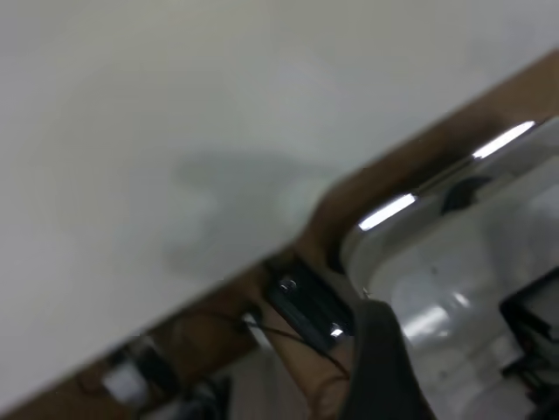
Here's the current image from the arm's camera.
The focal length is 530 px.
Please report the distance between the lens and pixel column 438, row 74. 46.0 centimetres
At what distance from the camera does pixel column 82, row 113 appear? 45.0 centimetres
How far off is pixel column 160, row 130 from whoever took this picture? 45.6 centimetres
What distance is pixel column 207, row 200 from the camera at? 46.7 centimetres
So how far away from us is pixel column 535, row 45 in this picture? 46.0 centimetres
